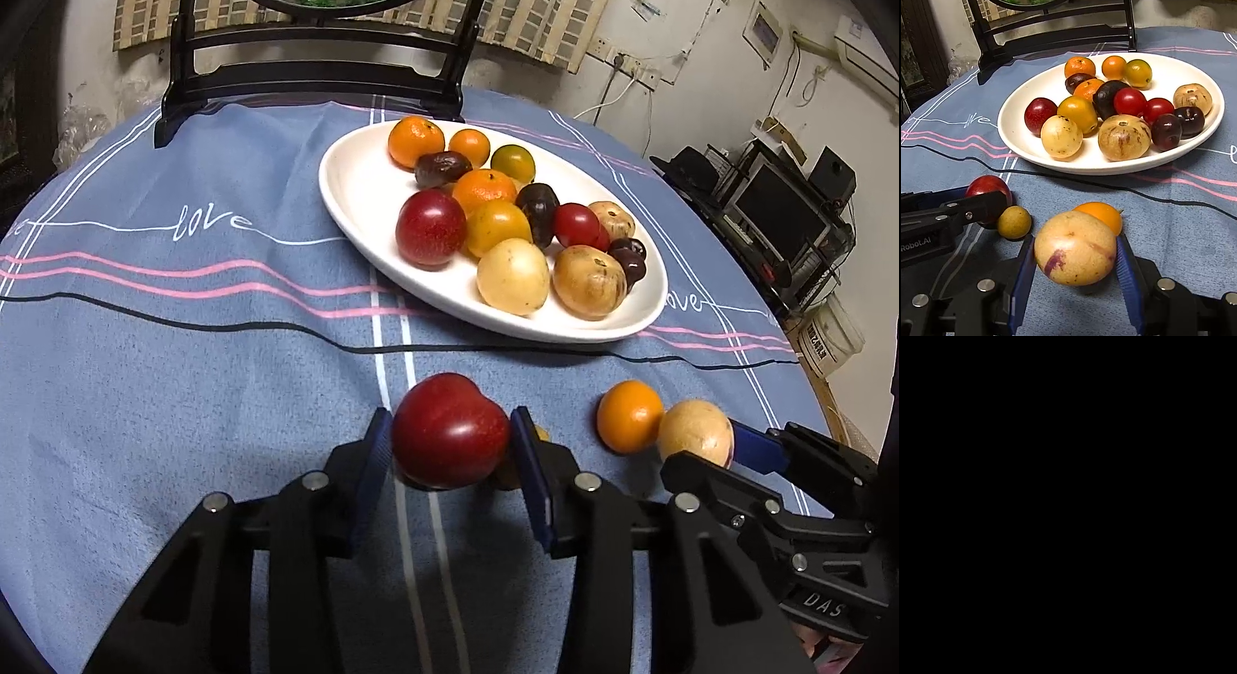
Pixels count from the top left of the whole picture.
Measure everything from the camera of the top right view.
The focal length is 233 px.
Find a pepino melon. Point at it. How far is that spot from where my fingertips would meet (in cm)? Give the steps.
Where the fingertips would meet: at (1079, 245), depth ≈ 12.9 cm
Pepino melon: at (1075, 249), depth ≈ 9.9 cm
Forward = object depth - fingertip depth = 9.9 - 12.9 = -3.0 cm
Right of the fingertips ≈ -0.2 cm
Down from the fingertips ≈ -0.7 cm
Straight-line distance = sqrt(forward^2 + right^2 + down^2) = sqrt((-3.0)^2 + (-0.2)^2 + (-0.7)^2) = 3.1 cm
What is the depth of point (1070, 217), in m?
0.111
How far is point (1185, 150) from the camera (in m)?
0.159
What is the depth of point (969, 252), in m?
0.179
